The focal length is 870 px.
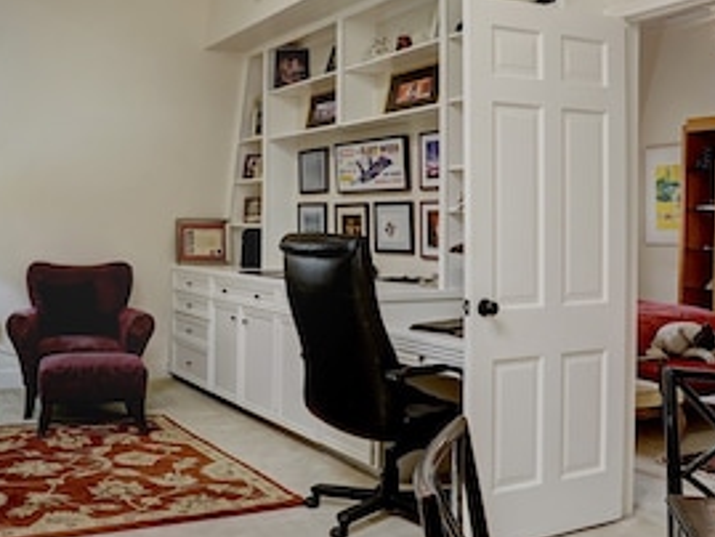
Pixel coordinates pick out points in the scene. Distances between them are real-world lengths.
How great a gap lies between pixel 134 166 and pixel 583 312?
354cm

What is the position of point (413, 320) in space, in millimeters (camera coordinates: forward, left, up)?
(3918, -232, -226)

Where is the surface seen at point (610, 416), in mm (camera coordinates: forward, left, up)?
(3526, -954, -565)

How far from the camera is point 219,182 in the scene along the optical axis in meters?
6.19

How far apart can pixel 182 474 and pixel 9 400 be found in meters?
1.98

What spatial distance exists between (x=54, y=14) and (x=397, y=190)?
2630mm

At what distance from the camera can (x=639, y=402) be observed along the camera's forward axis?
4839 millimetres

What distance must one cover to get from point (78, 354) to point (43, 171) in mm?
1601

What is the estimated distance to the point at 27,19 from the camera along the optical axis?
17.8ft

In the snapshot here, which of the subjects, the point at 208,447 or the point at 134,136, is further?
the point at 134,136

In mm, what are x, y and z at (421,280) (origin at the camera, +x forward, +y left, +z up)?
(4644, -317, -59)

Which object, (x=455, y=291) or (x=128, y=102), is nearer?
(x=455, y=291)

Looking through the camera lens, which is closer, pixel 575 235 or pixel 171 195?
pixel 575 235

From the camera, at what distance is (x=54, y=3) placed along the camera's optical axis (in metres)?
5.50

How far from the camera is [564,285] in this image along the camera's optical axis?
3314mm

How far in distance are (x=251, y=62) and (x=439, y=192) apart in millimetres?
2421

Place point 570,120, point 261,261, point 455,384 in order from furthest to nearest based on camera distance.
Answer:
point 261,261 > point 455,384 > point 570,120

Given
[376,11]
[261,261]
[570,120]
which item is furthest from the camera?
[261,261]

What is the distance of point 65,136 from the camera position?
18.4ft

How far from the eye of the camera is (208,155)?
6138 millimetres

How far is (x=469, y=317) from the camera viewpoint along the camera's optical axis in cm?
308

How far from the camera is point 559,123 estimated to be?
3274 millimetres

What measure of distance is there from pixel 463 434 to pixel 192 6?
526 cm
